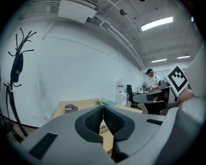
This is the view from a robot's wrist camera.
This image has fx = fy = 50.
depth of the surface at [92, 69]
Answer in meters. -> 1.335 meters
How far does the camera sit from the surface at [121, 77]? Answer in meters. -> 2.168 meters
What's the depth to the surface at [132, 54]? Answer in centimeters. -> 239.4 centimeters
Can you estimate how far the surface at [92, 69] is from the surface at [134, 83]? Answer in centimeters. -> 312.6 centimeters
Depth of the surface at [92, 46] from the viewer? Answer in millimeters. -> 1351 millimeters
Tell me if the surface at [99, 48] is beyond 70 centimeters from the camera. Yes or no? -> yes
